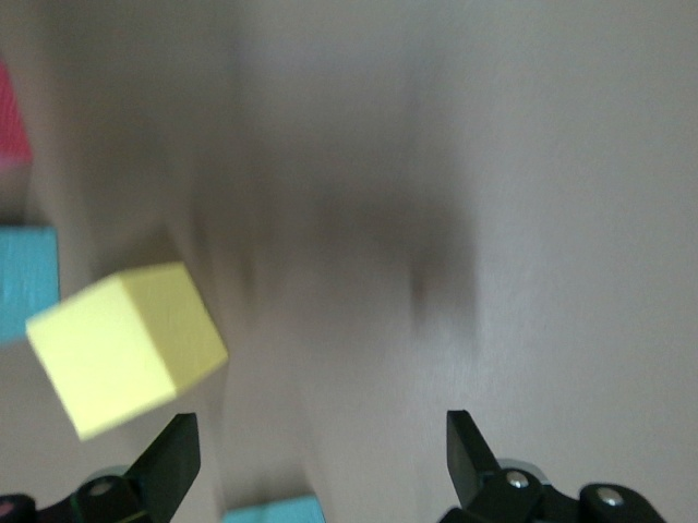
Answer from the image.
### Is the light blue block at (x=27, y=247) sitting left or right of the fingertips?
left

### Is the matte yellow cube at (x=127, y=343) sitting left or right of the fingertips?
left

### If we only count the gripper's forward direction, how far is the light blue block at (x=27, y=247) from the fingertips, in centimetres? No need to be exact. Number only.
9

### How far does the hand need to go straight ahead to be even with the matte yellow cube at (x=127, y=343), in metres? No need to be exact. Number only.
0.04

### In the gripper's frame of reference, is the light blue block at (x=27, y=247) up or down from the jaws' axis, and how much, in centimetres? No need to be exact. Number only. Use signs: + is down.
-6

